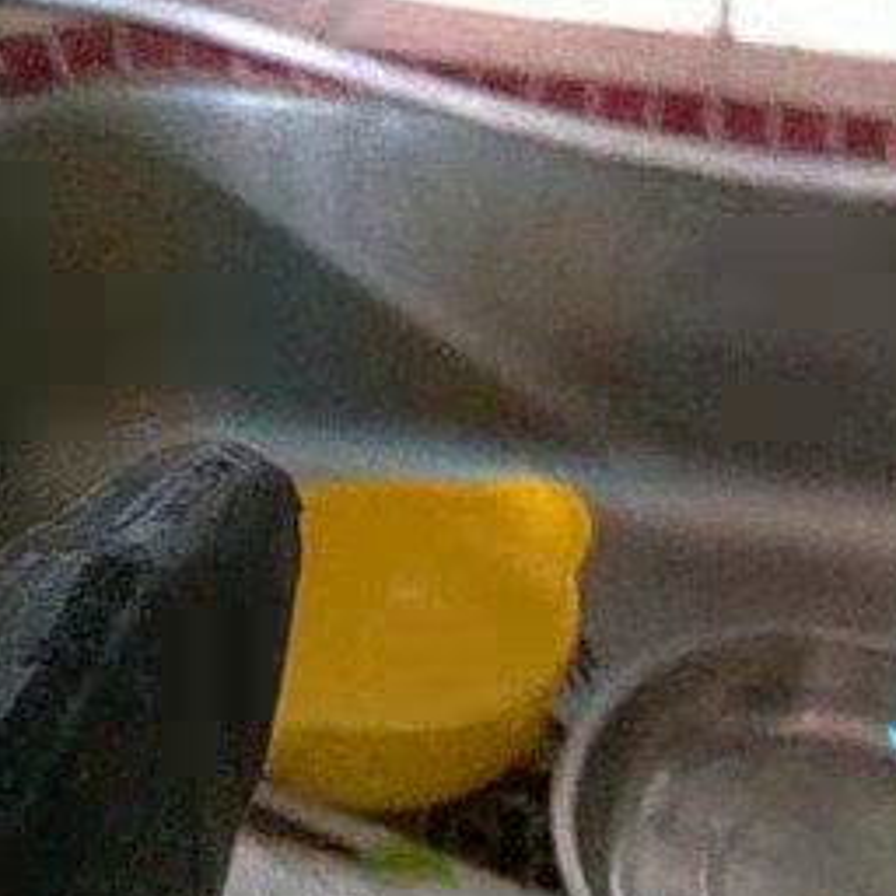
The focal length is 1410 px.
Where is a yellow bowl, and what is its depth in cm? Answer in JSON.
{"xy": [407, 638], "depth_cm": 36.2}
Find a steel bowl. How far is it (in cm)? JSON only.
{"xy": [862, 810], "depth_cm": 39.5}
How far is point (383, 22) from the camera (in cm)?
45.8
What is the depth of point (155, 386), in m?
0.455
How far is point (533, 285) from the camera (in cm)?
44.7
